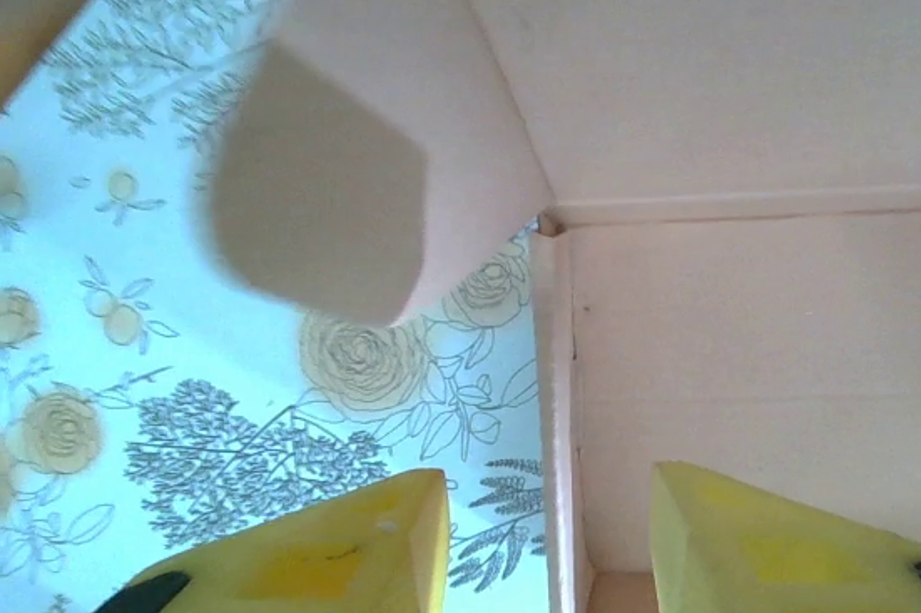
fingers to the paper box located at 799,361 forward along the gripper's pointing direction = 0.075 m.
the paper box located at 799,361 offset left or right of the fingertips = Right 0.068 m.
